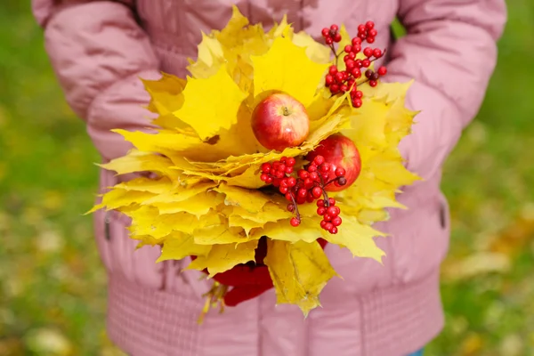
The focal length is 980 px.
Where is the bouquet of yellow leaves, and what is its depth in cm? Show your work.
Location: (266, 159)
Edges: (141, 245), (384, 68)
Size in the image = √((384 - 141)² + (245 - 68)²) = 301 px
True size ≈ 33.6 cm
Depth = focal length · true size / size in the image = 980 · 33.6 / 301 = 109.4 cm
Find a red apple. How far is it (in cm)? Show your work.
Location: (280, 122)
Edges: (252, 116), (309, 128)
Size in the image = √((309 - 252)² + (128 - 116)²) = 58 px
True size ≈ 6.3 cm
Depth = focal length · true size / size in the image = 980 · 6.3 / 58 = 106.4 cm
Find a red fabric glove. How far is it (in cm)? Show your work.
Location: (248, 277)
Edges: (225, 295), (323, 239)
Size in the image = √((323 - 225)² + (295 - 239)²) = 113 px
True size ≈ 13.8 cm
Depth = focal length · true size / size in the image = 980 · 13.8 / 113 = 119.7 cm
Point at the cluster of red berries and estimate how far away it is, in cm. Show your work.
Location: (306, 188)
Edges: (263, 163), (339, 210)
Size in the image = √((339 - 263)² + (210 - 163)²) = 89 px
True size ≈ 9.5 cm
Depth = focal length · true size / size in the image = 980 · 9.5 / 89 = 104.6 cm
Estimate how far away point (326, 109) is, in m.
1.103
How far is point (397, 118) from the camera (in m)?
1.171
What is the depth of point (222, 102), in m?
1.082
